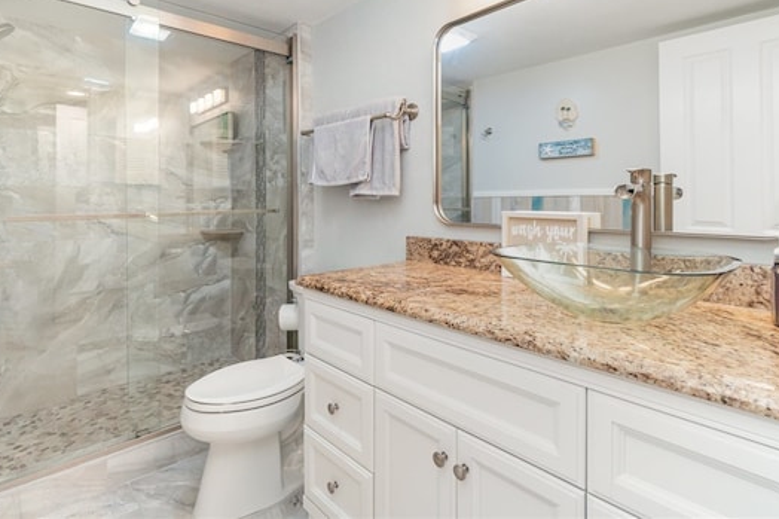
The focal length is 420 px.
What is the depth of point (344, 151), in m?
1.929
